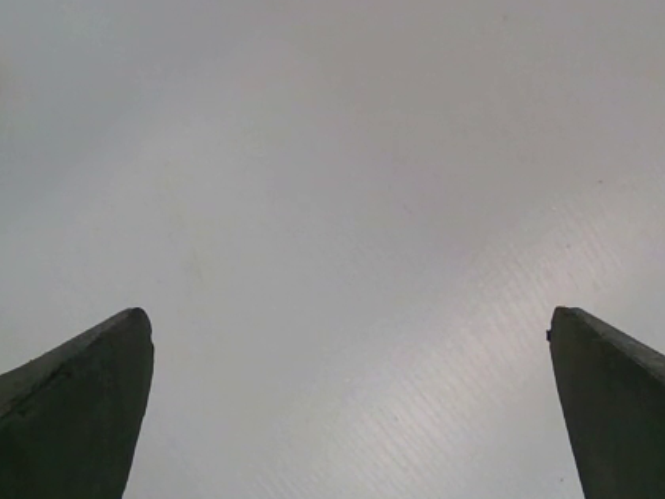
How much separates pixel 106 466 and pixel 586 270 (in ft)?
0.906

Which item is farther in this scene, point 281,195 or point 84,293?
point 281,195

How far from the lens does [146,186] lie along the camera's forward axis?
28.4 cm

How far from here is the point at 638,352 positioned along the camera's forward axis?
0.110 meters

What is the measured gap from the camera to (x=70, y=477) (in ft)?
0.356

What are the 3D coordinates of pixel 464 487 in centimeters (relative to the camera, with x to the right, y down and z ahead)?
(6.4, 11.4, 32.5)

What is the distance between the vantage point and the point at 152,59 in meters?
0.284

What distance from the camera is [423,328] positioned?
0.317 m

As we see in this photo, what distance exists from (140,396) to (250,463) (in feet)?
0.546

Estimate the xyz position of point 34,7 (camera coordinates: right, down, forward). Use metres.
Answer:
(-0.117, -0.095, 0.272)

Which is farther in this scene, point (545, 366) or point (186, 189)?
point (545, 366)

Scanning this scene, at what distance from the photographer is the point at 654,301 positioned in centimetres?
35.2

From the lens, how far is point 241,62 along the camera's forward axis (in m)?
0.293

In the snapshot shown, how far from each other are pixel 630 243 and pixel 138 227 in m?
0.243

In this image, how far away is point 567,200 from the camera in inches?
13.24

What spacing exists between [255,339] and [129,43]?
13.4 centimetres

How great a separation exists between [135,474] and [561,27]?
0.286m

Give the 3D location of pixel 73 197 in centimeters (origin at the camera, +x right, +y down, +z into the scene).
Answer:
(-10.3, -2.1, 27.7)

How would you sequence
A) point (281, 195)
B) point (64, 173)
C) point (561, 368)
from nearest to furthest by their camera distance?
1. point (561, 368)
2. point (64, 173)
3. point (281, 195)

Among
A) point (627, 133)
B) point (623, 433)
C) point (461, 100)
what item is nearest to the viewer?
point (623, 433)

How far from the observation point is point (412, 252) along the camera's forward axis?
31.5cm

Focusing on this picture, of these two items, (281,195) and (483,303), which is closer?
(281,195)
